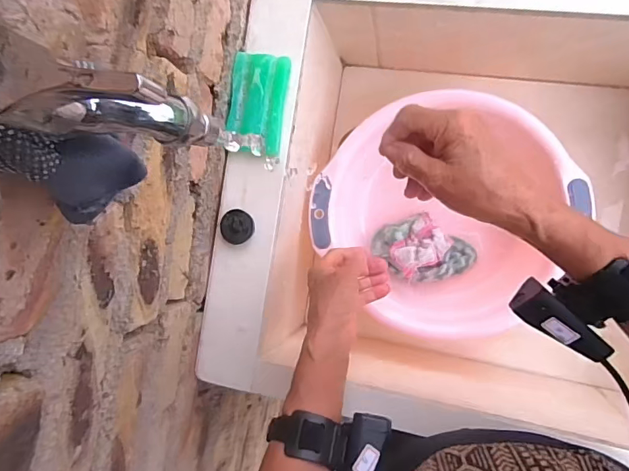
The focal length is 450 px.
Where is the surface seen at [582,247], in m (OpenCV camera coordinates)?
(0.173, 0.008, 0.292)

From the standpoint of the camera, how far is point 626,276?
287 millimetres

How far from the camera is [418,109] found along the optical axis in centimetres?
32.8

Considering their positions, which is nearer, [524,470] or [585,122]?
[524,470]

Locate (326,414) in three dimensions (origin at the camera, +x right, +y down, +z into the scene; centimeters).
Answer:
(1.0, 15.4, 38.8)

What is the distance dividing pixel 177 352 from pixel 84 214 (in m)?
0.27

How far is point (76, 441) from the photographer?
0.32m

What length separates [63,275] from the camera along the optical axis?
0.28 meters

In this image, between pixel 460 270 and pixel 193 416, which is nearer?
pixel 193 416

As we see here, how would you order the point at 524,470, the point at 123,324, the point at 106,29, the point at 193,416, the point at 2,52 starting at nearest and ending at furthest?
the point at 2,52 < the point at 106,29 < the point at 524,470 < the point at 123,324 < the point at 193,416

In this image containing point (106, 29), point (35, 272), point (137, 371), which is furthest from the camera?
point (137, 371)

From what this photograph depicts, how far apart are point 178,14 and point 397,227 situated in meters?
0.36

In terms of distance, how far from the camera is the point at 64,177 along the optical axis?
20.4 centimetres

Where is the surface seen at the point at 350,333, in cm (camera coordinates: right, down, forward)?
(3.3, 9.1, 42.0)

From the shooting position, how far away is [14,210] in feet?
0.78

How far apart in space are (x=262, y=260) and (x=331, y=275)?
3.90 inches

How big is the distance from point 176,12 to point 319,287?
0.27 m

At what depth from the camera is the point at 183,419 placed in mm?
505

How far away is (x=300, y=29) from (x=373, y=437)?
1.347ft

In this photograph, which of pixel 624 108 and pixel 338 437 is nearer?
pixel 338 437

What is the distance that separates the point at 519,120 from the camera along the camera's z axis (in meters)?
0.53

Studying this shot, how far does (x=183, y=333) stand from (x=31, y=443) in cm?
19.7

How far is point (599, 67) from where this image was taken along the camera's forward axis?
0.53 m
